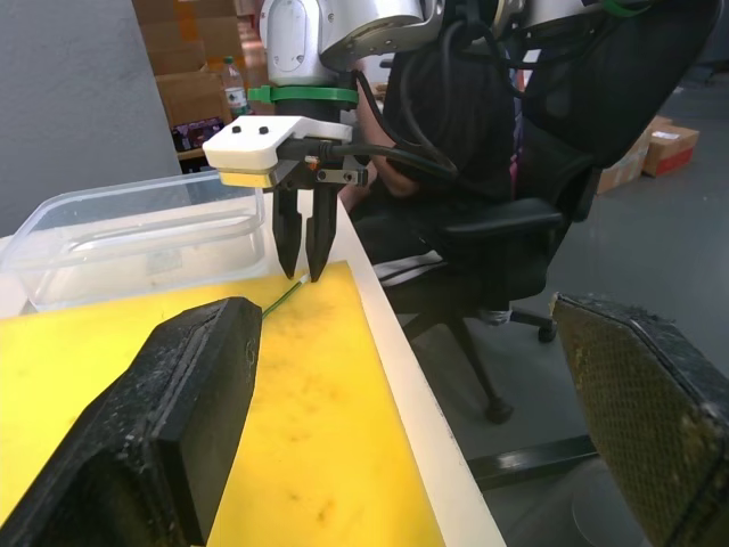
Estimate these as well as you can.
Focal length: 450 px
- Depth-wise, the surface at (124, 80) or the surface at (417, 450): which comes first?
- Between the surface at (124, 80) and the surface at (417, 450), the one more in the foreground is the surface at (417, 450).
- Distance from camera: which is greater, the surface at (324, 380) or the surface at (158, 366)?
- Between the surface at (158, 366) and the surface at (324, 380), the one that lies farther from the camera is the surface at (324, 380).
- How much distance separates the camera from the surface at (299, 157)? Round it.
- From the lens, the surface at (299, 157) is about 27 cm away.
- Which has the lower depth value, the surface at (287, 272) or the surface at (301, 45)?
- Between the surface at (287, 272) and the surface at (301, 45), the one more in the foreground is the surface at (301, 45).
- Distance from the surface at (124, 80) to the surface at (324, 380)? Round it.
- The surface at (324, 380) and the surface at (124, 80) sit about 83 cm from each other.
